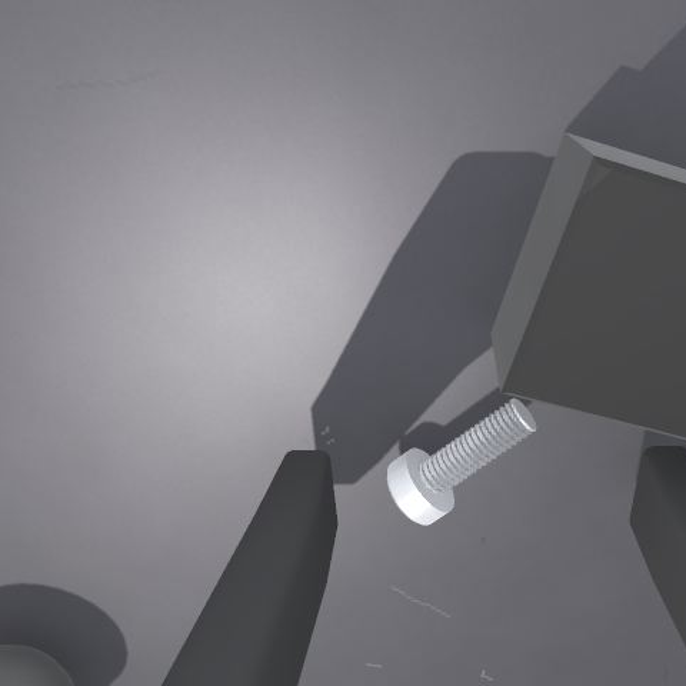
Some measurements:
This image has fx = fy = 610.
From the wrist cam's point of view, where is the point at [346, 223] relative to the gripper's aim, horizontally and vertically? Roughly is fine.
1 inch left, 2 inches up.
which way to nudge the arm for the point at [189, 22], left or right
Left.
